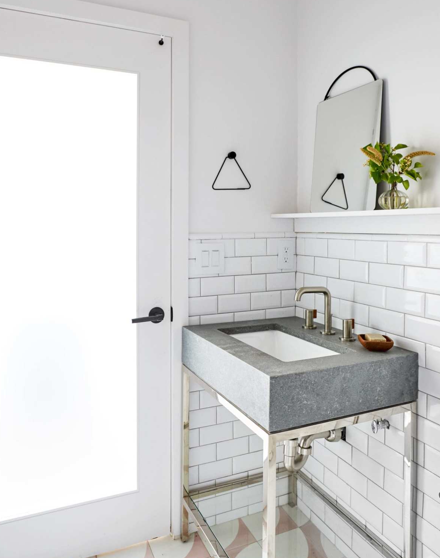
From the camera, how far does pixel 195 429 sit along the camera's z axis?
198 cm

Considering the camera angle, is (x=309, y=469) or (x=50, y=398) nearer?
(x=50, y=398)

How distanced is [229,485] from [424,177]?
1508 millimetres

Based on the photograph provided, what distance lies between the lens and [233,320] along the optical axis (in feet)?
6.68

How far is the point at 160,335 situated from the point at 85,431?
490 millimetres

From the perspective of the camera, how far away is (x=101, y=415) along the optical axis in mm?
1817

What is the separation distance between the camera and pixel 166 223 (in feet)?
6.15

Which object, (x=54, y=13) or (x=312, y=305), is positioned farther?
(x=312, y=305)

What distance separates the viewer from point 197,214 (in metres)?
1.95

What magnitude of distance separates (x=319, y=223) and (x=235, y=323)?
0.57 m

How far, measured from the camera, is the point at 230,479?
2.05 metres

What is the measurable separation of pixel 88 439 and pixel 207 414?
1.72ft

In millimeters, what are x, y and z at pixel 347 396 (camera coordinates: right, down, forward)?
(389, 359, 1376)

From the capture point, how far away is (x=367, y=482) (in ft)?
5.67

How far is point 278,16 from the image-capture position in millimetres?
2087

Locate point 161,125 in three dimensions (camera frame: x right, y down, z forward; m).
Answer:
(-0.24, -0.62, 1.85)

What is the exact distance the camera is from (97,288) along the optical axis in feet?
5.87

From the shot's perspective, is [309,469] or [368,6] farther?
[309,469]

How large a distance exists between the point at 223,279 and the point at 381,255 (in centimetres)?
67

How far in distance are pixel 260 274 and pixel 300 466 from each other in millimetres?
848

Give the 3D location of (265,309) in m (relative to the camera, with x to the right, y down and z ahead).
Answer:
(0.21, 0.14, 2.11)
